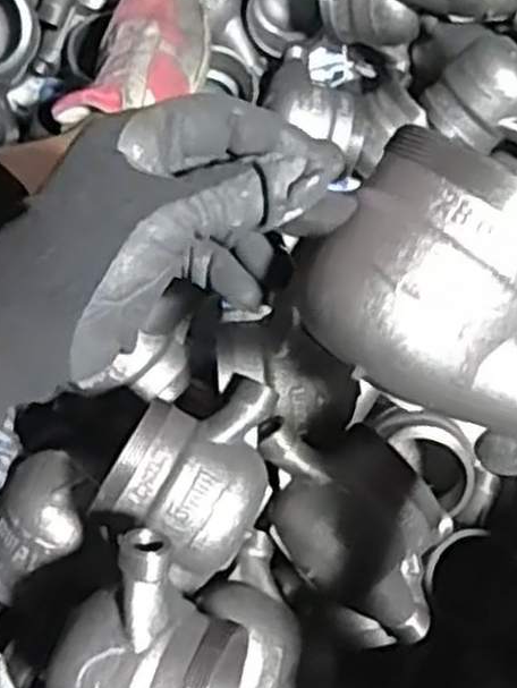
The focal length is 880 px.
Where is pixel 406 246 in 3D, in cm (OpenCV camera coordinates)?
(4.8, -3.2, 28.8)

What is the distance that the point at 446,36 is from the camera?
742mm

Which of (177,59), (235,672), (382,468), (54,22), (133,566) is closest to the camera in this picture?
(133,566)

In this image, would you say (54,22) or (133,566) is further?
(54,22)

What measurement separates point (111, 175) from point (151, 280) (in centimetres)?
3.9

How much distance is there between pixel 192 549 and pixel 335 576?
0.092 m

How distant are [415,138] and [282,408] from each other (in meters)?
0.236

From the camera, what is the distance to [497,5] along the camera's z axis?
0.697 metres

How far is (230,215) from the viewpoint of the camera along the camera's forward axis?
0.302 m

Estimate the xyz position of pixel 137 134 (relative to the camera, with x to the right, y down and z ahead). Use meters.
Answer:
(-0.041, -0.072, 0.302)

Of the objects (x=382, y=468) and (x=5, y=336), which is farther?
(x=382, y=468)

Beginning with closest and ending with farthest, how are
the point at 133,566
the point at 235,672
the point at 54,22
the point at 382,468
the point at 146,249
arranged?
the point at 146,249 < the point at 133,566 < the point at 235,672 < the point at 382,468 < the point at 54,22

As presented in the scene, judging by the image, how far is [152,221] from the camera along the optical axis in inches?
11.12

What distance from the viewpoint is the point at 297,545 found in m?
0.509

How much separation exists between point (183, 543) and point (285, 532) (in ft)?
0.240

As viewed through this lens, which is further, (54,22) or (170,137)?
(54,22)

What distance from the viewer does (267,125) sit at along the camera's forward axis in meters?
0.322

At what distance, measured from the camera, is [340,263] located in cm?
29.8

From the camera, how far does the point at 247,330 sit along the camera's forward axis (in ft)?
1.755

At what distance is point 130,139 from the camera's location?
30.1 centimetres

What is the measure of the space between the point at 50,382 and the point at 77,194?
0.064 metres

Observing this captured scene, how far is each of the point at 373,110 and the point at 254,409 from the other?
1.205ft

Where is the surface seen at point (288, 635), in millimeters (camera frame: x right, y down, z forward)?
(17, 162, 498)
